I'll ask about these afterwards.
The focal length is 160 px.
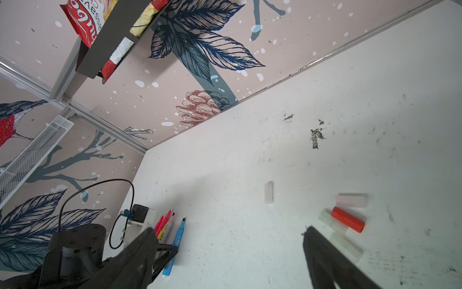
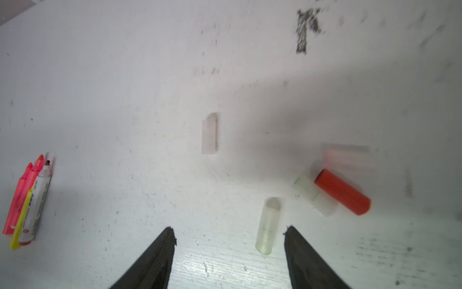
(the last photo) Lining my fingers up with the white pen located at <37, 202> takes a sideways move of 314 millimeters to the left.
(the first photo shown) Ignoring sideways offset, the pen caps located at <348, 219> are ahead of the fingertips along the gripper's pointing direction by 97 millimeters.
